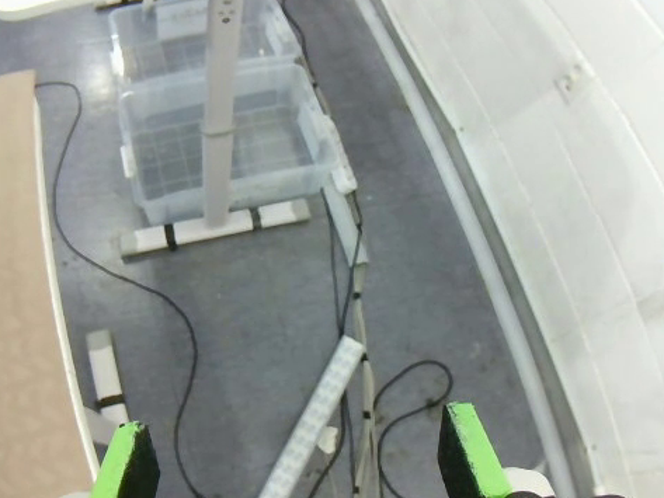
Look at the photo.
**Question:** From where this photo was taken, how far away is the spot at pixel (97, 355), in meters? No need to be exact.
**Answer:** About 1.11 m

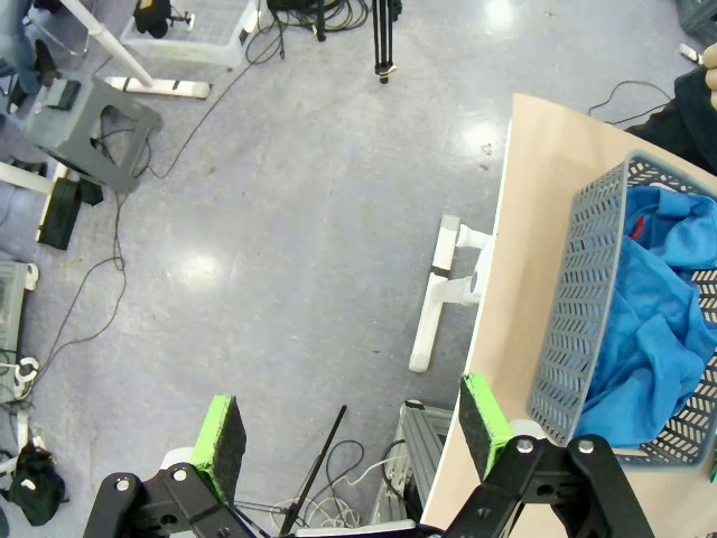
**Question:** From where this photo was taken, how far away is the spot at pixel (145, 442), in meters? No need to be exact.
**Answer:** About 1.31 m

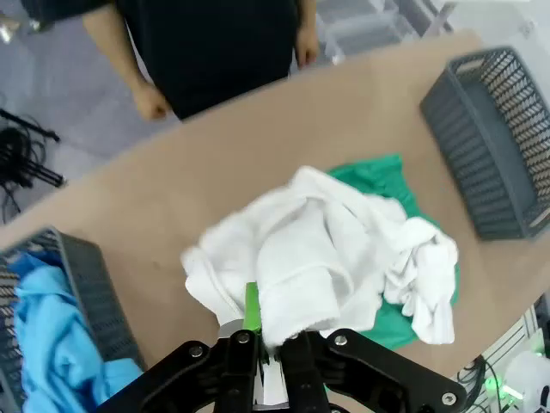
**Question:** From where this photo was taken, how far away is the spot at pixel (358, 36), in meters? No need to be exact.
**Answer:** About 1.51 m

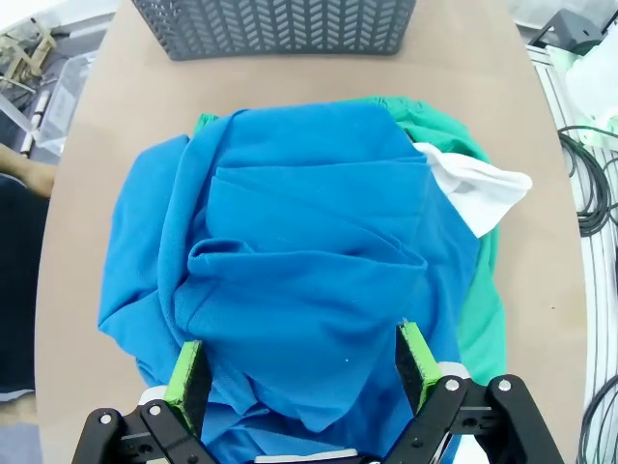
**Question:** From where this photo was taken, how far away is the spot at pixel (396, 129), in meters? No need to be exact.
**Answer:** About 0.17 m

